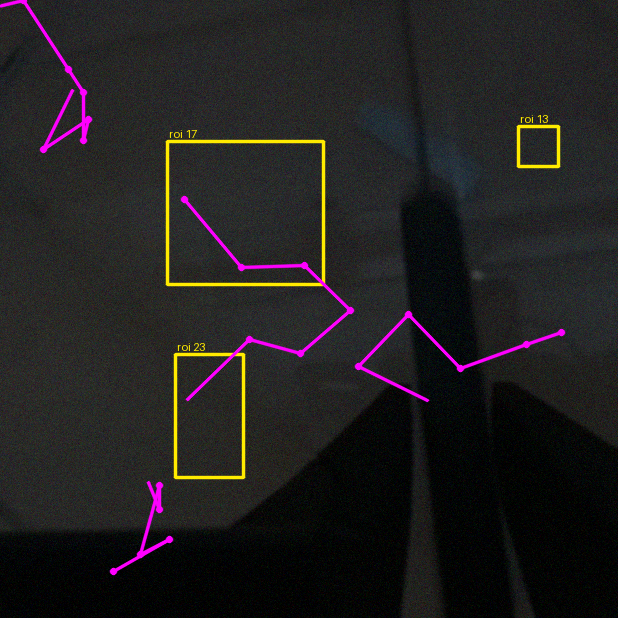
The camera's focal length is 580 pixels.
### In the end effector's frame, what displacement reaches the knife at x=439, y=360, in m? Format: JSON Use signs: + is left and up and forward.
{"left_m": 0.001, "up_m": 0.005, "forward_m": 0.008}

